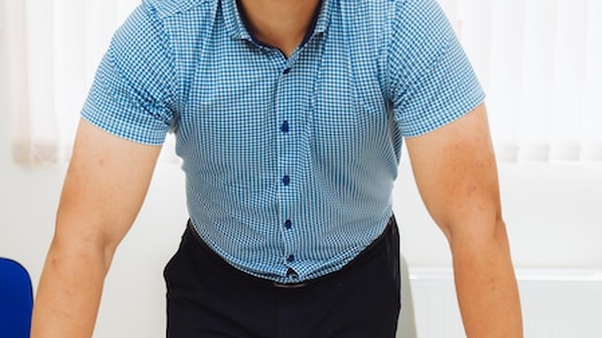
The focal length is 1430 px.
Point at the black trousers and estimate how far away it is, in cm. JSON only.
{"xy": [282, 321], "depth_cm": 218.3}
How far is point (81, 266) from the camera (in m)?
1.950
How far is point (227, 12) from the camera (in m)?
2.013
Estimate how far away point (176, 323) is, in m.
2.254
